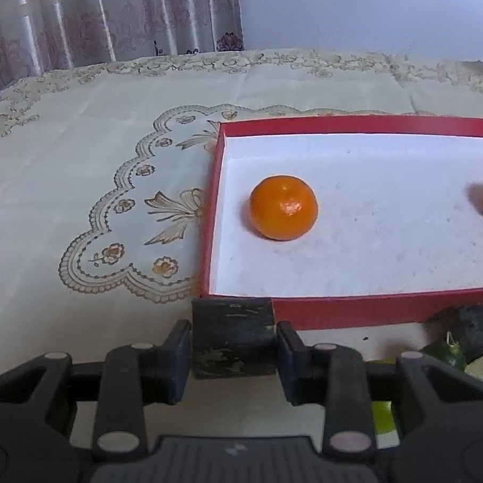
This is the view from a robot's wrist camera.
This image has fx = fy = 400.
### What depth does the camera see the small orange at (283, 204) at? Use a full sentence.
Relative to the camera, the small orange at (283, 204) sits at a depth of 24 cm.

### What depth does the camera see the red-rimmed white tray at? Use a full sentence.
Relative to the camera, the red-rimmed white tray sits at a depth of 25 cm.

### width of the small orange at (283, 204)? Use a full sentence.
The small orange at (283, 204) is roughly 4 cm across.

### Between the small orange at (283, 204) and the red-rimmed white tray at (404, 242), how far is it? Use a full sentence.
The red-rimmed white tray at (404, 242) and the small orange at (283, 204) sit about 9 cm from each other.

